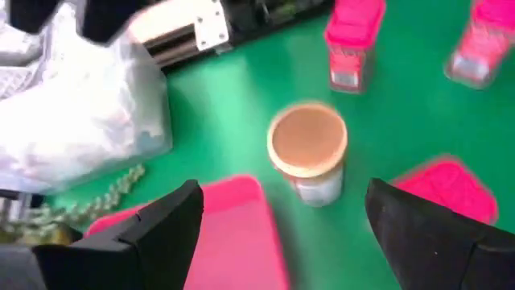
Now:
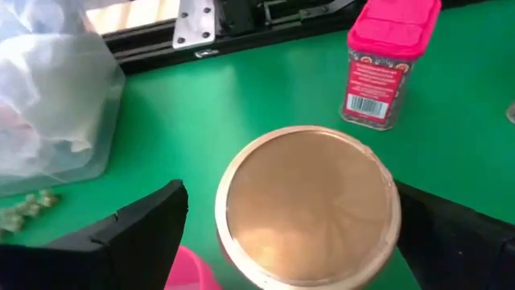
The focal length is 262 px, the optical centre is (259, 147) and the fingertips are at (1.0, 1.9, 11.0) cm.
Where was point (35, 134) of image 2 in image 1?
[132, 129]
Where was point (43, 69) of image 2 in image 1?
[133, 86]
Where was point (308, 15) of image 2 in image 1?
[298, 10]
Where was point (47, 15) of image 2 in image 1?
[123, 48]
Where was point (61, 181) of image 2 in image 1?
[148, 157]
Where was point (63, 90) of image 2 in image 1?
[143, 97]
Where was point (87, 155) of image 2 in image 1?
[161, 138]
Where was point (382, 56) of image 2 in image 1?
[348, 49]
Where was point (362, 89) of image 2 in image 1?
[340, 69]
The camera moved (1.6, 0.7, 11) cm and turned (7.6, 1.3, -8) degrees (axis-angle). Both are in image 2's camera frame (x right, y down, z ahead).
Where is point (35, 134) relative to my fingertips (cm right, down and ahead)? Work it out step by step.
Same point in image 1: (132, 129)
Lens distortion: small
Corrected for the turn = (132, 129) rotated by (-7.6, -1.3, 8) degrees = (127, 146)
Disparity in x = 127 - 35 = 92 px
Pixels from centre = 127 - 259 = -132 px
Depth = (focal length * move right - pixels from centre * move ahead) / disparity = (262 * 1.6 - (-132) * 11) / 92 = (419.2 - (-1452)) / 92 = 1871.2 / 92 = 20.3 cm
Right of the camera ≈ -17.7 cm
Down from the camera ≈ -1.0 cm
From the fingertips = (right, down, depth) - fingertips = (-17.7, -1.0, 20.3) - (1.0, 1.9, 11.0) = (-18.7, -2.9, 9.3) cm
If I closed now, would that point be between the fingertips? no
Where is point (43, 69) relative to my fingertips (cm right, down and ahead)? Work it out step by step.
Same point in image 1: (133, 86)
Lens distortion: small
Corrected for the turn = (133, 86) rotated by (-7.6, -1.3, 8) degrees = (136, 104)
Disparity in x = 136 - 43 = 93 px
Pixels from centre = 136 - 259 = -123 px
Depth = (focal length * move right - pixels from centre * move ahead) / disparity = (262 * 1.6 - (-123) * 11) / 93 = (419.2 - (-1353)) / 93 = 1772.2 / 93 = 19.1 cm
Right of the camera ≈ -16.0 cm
Down from the camera ≈ -5.8 cm
From the fingertips = (right, down, depth) - fingertips = (-16.0, -5.8, 19.1) - (1.0, 1.9, 11.0) = (-17.0, -7.7, 8.1) cm
If I closed now, would that point be between the fingertips? no
